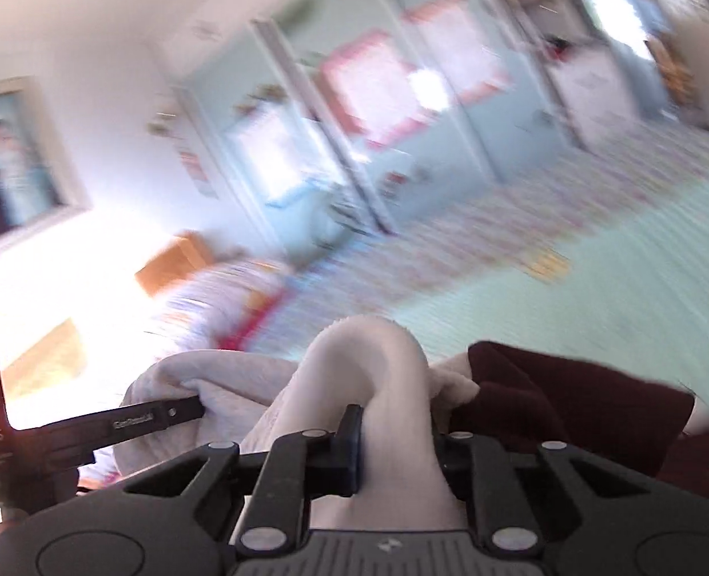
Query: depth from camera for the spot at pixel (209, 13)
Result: I'd estimate 7.6 feet.
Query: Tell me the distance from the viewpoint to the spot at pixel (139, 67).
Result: 7.6 feet, roughly.
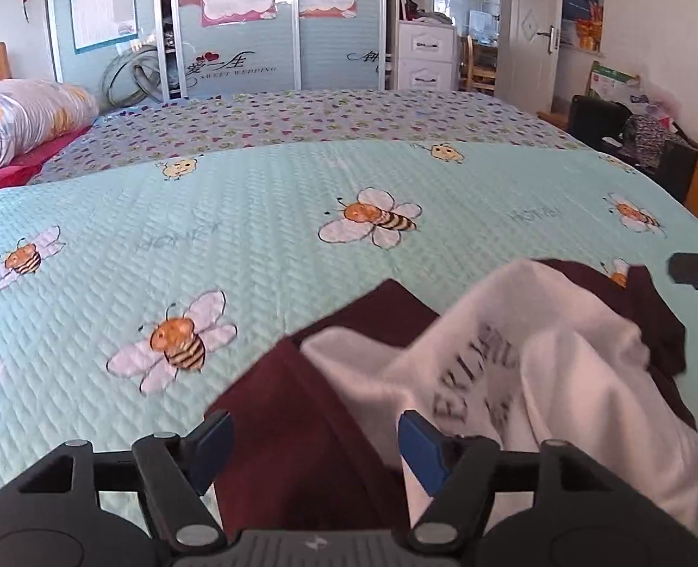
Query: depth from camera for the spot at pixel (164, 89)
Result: I'd estimate 6.7 feet.
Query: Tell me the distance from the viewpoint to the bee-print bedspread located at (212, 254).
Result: 1.6 feet, roughly.
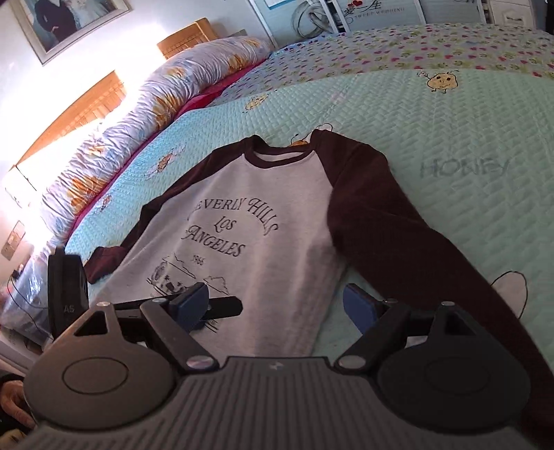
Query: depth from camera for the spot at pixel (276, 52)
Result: I'd estimate 4.7 feet.
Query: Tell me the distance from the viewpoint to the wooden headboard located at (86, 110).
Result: 3.4 feet, roughly.
